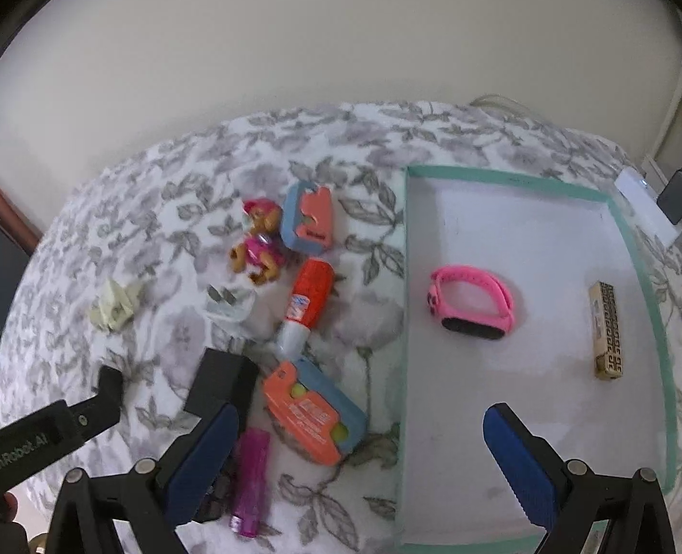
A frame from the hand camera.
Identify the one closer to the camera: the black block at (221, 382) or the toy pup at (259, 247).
black block
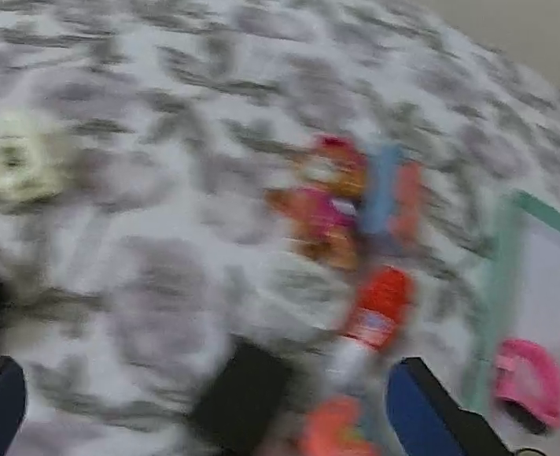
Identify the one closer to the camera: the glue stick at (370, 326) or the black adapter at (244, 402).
black adapter
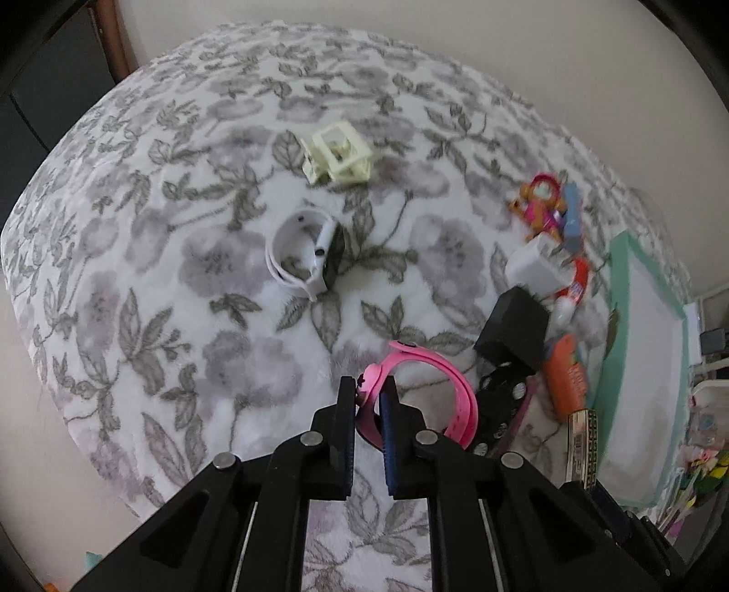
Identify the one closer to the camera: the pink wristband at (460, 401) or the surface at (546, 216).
pink wristband at (460, 401)
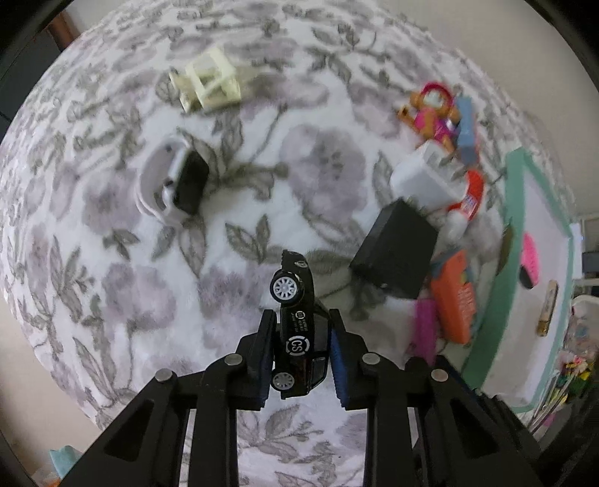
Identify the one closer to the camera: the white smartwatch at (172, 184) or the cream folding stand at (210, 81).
white smartwatch
